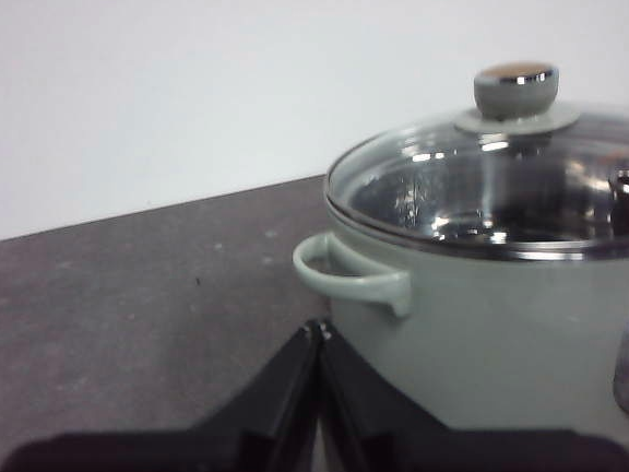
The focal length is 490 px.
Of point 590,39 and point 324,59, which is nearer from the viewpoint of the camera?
point 324,59

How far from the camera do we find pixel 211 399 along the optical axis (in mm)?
360

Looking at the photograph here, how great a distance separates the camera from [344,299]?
246mm

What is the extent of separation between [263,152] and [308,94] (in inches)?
4.60

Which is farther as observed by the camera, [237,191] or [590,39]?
[590,39]

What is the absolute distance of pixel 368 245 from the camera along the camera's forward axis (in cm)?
25.9

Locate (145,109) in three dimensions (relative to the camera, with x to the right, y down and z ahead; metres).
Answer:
(-0.249, -0.186, 0.736)

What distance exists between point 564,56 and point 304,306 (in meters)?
0.725

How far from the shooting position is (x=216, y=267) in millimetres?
560

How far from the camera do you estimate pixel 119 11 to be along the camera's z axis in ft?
2.230

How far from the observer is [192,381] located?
14.99 inches

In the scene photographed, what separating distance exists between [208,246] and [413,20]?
487 mm

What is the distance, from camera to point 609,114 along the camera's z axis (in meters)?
0.339

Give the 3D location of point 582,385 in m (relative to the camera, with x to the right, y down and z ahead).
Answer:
(0.121, 0.068, 0.225)

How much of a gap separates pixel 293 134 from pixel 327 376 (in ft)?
2.410

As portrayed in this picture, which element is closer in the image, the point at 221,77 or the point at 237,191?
the point at 221,77

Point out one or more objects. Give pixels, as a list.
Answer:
- lid (507,175)

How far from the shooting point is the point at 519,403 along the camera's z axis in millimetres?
238
